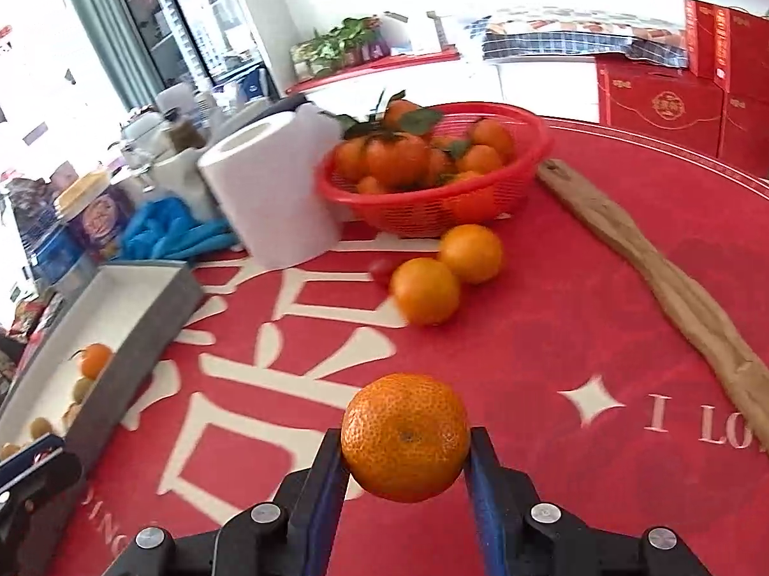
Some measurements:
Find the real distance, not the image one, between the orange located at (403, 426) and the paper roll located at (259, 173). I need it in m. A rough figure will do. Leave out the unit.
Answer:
0.21
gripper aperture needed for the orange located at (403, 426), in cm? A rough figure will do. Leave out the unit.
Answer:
4
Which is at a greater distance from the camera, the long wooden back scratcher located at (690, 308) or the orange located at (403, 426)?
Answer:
long wooden back scratcher
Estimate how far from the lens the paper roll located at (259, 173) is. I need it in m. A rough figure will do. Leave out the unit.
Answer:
0.23
